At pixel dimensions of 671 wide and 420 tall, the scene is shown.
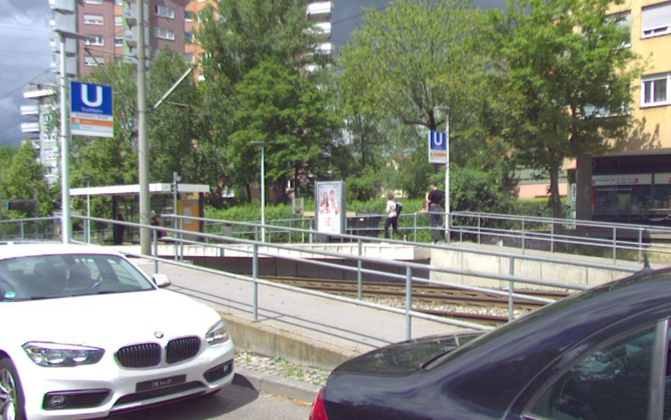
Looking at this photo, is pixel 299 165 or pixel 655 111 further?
pixel 299 165

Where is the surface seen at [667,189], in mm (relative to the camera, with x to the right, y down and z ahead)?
(15377, -940, 28264)

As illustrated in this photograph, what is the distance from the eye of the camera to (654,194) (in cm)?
2831

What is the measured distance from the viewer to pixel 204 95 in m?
65.3

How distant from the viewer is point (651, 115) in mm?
25127

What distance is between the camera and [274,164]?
5053cm

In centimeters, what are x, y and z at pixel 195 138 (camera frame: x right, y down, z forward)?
(-1139, -573, 5473)

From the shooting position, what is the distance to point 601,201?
30.1 metres

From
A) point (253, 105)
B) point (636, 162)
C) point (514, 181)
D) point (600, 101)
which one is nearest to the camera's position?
point (600, 101)

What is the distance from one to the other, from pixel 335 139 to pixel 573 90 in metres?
41.9

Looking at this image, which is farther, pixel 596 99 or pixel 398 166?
pixel 398 166

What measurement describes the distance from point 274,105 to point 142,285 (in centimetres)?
4680

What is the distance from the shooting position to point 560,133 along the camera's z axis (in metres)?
26.9

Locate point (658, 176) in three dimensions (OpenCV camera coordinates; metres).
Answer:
(14.88, -1.51, 28.16)

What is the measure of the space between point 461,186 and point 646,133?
8498mm

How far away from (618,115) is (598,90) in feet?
10.1

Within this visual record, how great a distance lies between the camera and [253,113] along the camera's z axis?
54.0 metres

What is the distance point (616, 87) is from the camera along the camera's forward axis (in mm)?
22570

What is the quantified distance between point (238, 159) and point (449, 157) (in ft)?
109

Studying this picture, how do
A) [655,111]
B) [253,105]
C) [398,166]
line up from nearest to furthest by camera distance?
[655,111] < [253,105] < [398,166]

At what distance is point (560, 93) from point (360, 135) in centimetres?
4408

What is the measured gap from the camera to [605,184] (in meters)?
30.0

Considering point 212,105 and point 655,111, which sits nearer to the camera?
point 655,111
